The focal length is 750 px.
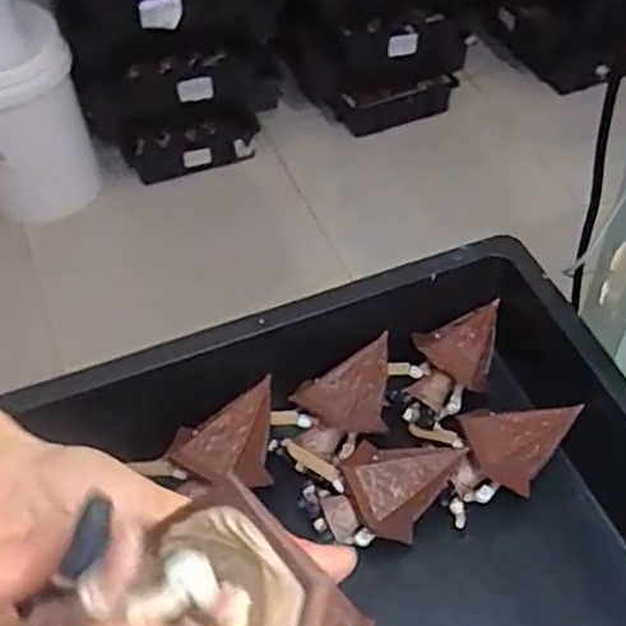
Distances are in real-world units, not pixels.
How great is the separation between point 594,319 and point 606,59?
167.2 centimetres

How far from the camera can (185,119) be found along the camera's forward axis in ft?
5.820

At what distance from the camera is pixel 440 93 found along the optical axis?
185.1 centimetres

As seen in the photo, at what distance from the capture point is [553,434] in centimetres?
45.3

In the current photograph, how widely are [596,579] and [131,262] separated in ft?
5.781

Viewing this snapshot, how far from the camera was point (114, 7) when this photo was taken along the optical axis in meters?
1.540

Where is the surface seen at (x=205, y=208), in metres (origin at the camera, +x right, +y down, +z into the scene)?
(-0.248, -0.251, 1.950)

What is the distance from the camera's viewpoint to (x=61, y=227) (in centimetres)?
205.5

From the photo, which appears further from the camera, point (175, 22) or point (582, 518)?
point (175, 22)

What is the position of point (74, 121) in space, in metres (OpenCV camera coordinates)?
(-0.460, -0.375, 1.650)

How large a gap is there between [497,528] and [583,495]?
0.063m

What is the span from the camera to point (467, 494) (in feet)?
1.534

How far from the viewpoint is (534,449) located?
1.466 feet

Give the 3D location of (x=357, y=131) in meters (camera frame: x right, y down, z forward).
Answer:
(0.118, -0.432, 1.867)

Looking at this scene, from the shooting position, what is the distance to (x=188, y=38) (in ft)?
5.608

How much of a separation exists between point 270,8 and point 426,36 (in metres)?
0.335

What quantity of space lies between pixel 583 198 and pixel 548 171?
0.135 meters

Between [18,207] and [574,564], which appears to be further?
[18,207]

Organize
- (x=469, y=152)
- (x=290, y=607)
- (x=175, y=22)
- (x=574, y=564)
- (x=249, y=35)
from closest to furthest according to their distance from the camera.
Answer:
1. (x=290, y=607)
2. (x=574, y=564)
3. (x=175, y=22)
4. (x=249, y=35)
5. (x=469, y=152)

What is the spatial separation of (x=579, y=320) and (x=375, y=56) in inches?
54.52

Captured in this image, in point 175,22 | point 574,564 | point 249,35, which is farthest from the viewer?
point 249,35

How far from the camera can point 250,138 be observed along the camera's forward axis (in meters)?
1.759

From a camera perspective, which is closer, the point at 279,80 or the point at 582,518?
the point at 582,518
